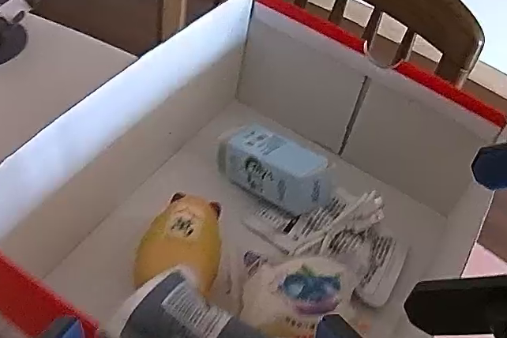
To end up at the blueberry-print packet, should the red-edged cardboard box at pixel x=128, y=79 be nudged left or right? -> right
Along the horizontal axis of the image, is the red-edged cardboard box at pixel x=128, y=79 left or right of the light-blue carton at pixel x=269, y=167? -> left
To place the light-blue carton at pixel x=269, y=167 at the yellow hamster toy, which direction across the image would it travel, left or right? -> left
